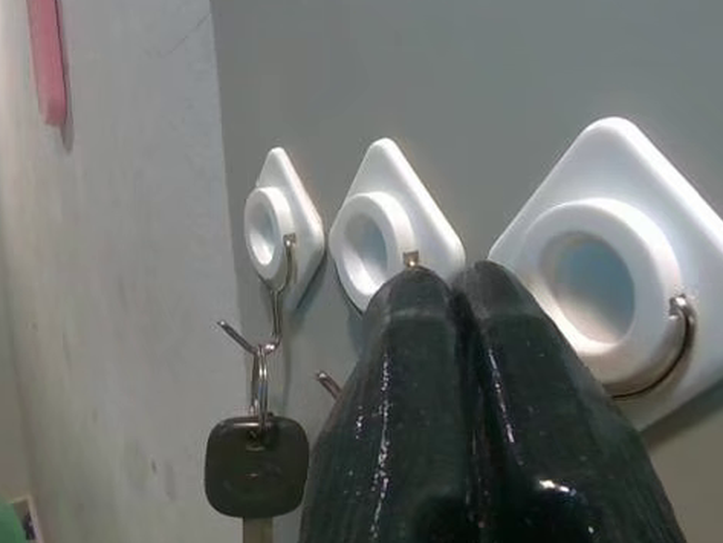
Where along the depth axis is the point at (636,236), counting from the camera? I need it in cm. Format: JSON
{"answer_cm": 8.7}

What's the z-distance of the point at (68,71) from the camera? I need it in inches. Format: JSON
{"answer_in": 21.6}

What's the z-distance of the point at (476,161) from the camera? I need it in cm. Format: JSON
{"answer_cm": 12.2}

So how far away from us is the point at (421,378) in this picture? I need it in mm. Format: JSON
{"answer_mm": 70}

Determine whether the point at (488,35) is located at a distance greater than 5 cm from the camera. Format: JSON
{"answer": true}

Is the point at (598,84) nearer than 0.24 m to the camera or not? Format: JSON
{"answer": true}

